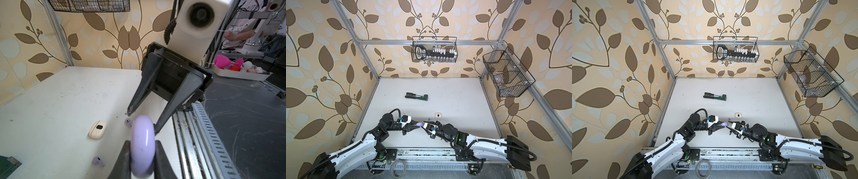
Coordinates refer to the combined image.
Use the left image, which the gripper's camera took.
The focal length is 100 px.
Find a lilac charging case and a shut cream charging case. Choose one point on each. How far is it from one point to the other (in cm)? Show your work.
Lilac charging case: pixel (143, 145), depth: about 7.5 cm
Shut cream charging case: pixel (98, 129), depth: about 29.4 cm
Gap across the image: about 15.1 cm
Depth gap = 29.4 - 7.5 = 21.9 cm
Distance = sqrt(gap across the image^2 + depth gap^2) = sqrt(15.1^2 + 21.9^2) = 26.6 cm
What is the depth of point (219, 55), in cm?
64.1
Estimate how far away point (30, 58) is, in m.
0.525
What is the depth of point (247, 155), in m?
0.258
